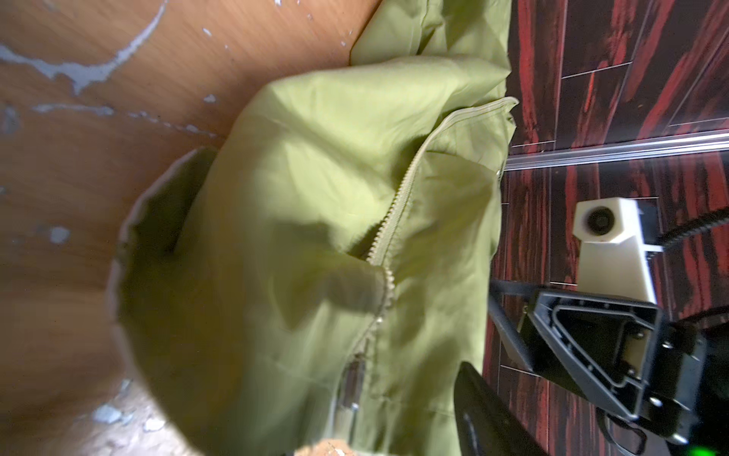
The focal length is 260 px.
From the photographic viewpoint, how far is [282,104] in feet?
0.343

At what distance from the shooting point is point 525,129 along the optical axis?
28.29 inches

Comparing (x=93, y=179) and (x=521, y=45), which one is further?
(x=521, y=45)

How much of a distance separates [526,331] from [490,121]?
260mm

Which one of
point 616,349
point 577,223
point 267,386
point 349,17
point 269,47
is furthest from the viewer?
point 577,223

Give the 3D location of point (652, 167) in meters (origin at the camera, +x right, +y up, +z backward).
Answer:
(0.723, 0.160, -0.668)

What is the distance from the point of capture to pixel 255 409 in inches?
2.76

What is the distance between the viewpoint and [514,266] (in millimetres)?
757

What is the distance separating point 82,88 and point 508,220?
887 millimetres

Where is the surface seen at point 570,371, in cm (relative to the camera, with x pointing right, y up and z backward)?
(11.8, -7.9, -15.5)

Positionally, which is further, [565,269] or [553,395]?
[565,269]

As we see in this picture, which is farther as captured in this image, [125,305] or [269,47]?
[269,47]

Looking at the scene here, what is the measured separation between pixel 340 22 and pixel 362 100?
0.283 ft

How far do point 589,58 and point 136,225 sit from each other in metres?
0.727

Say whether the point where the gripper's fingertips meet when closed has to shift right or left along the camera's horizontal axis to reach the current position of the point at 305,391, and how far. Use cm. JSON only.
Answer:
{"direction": "left", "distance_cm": 2.2}

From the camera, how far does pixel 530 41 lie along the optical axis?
19.67 inches

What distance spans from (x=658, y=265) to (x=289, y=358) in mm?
870

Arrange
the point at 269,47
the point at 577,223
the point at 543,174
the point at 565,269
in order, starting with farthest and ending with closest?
the point at 543,174
the point at 565,269
the point at 577,223
the point at 269,47

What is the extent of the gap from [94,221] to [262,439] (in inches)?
3.22

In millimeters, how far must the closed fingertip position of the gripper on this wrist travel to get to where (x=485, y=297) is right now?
95

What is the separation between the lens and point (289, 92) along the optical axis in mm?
105

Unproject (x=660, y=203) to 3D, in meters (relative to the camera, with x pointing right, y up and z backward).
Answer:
(0.711, 0.070, -0.638)

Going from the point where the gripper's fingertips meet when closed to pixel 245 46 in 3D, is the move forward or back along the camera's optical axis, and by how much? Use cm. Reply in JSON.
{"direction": "forward", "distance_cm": 2.7}

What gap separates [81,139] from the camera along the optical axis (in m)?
0.079

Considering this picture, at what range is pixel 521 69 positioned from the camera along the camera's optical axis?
55.6 centimetres

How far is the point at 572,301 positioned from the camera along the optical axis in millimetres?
155

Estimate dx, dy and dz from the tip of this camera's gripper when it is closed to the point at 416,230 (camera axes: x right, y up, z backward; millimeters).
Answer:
(28, 52, -80)
